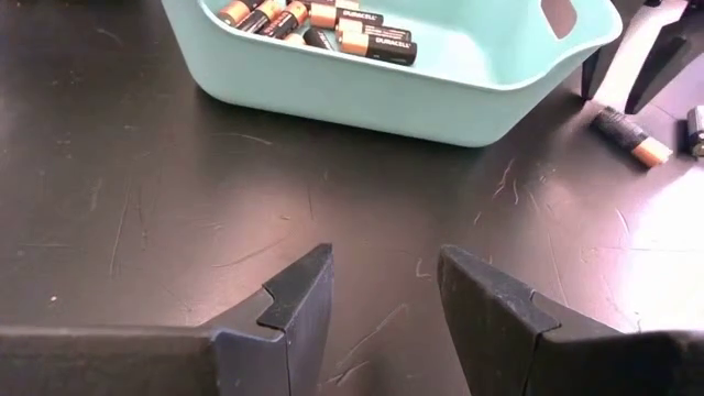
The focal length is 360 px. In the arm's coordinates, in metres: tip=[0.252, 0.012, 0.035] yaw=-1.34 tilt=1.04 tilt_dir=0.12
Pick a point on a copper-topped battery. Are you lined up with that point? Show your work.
Copper-topped battery: at (289, 20)
Spot straight below the gripper: (355, 330)
Gap right in the image ≈ -0.052 m
Gap up in the image ≈ 0.195 m
Image right, in the arm's axes = (cos(yaw), sin(yaw)) = (cos(-1.34), sin(-1.34)) = (0.229, -0.973)
Image up, in the arm's axes = (-sin(yaw), cos(yaw)) = (0.973, 0.229)
Move = gap right · image right + gap up · image up = -0.052 · (0.229, -0.973) + 0.195 · (0.973, 0.229) = (0.178, 0.095) m
New position = tip + move = (0.252, 0.012) + (0.178, 0.095) = (0.430, 0.107) m
Length of the move = √(0.178² + 0.095²) = 0.202 m
Lined up (within 0.02 m)? 0.202 ≥ 0.02, so no
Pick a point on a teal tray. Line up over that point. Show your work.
Teal tray: at (495, 61)
Spot straight below the gripper: (355, 330)
Gap right in the image ≈ 0.097 m
Gap up in the image ≈ 0.187 m
Image right, in the arm's axes = (cos(yaw), sin(yaw)) = (cos(-1.34), sin(-1.34)) = (0.229, -0.973)
Image up, in the arm's axes = (-sin(yaw), cos(yaw)) = (0.973, 0.229)
Move = gap right · image right + gap up · image up = 0.097 · (0.229, -0.973) + 0.187 · (0.973, 0.229) = (0.204, -0.052) m
New position = tip + move = (0.252, 0.012) + (0.204, -0.052) = (0.456, -0.040) m
Length of the move = √(0.204² + (-0.052)²) = 0.211 m
Lined up before the move (within 0.02 m)? 0.211 ≥ 0.02, so no
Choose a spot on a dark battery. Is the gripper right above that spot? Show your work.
Dark battery: at (255, 20)
Spot straight below the gripper: (355, 330)
Gap right in the image ≈ -0.073 m
Gap up in the image ≈ 0.187 m
Image right, in the arm's axes = (cos(yaw), sin(yaw)) = (cos(-1.34), sin(-1.34)) = (0.229, -0.973)
Image up, in the arm's axes = (-sin(yaw), cos(yaw)) = (0.973, 0.229)
Move = gap right · image right + gap up · image up = -0.073 · (0.229, -0.973) + 0.187 · (0.973, 0.229) = (0.165, 0.114) m
New position = tip + move = (0.252, 0.012) + (0.165, 0.114) = (0.417, 0.126) m
Length of the move = √(0.165² + 0.114²) = 0.201 m
Lined up (within 0.02 m)? 0.201 ≥ 0.02, so no
